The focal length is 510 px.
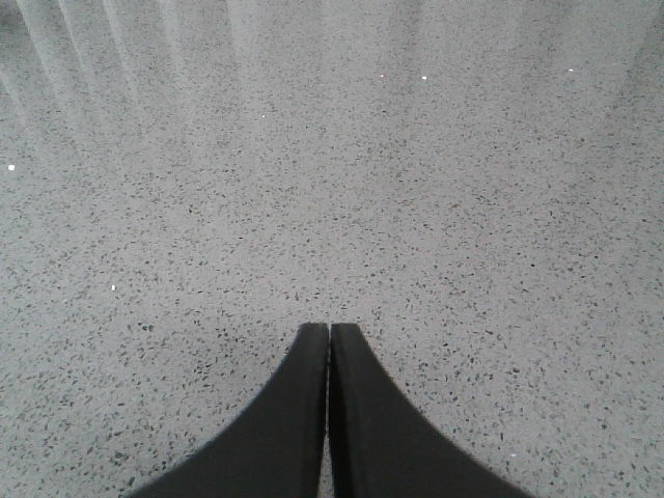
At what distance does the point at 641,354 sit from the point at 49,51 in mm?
544

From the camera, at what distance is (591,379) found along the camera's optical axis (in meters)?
0.26

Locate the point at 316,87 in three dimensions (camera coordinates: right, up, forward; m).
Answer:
(-0.010, 0.130, 0.447)

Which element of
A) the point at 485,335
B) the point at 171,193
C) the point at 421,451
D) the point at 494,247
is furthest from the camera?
the point at 171,193

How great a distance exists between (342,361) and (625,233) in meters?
0.29

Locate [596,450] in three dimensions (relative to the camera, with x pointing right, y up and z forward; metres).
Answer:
(0.121, -0.096, 0.232)

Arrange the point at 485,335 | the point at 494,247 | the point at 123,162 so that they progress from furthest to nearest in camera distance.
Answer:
the point at 123,162 > the point at 494,247 > the point at 485,335

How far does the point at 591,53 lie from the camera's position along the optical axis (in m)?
0.48

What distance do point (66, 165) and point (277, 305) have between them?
207 millimetres

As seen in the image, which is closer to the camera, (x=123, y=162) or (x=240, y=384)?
(x=240, y=384)

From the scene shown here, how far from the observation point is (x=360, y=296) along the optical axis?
292 mm

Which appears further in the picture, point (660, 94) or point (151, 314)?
point (660, 94)

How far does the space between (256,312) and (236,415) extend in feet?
0.20

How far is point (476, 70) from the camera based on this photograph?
1.520 feet

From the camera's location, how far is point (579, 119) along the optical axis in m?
0.41

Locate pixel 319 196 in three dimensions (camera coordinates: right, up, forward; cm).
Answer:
(-0.7, 2.8, 35.2)

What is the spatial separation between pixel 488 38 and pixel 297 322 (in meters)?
0.37

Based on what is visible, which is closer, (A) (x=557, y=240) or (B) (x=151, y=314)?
(B) (x=151, y=314)

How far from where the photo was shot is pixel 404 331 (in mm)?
276

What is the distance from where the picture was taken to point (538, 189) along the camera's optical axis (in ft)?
1.16

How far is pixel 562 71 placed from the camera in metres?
0.46

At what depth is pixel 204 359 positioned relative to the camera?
0.873 feet

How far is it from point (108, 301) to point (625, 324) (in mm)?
286
